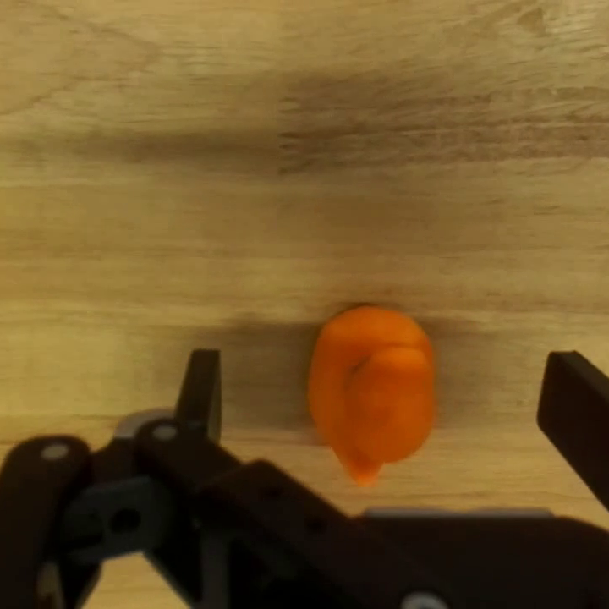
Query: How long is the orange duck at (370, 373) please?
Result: around 0.052 meters
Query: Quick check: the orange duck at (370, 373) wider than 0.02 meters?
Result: yes
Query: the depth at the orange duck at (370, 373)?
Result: around 0.173 meters
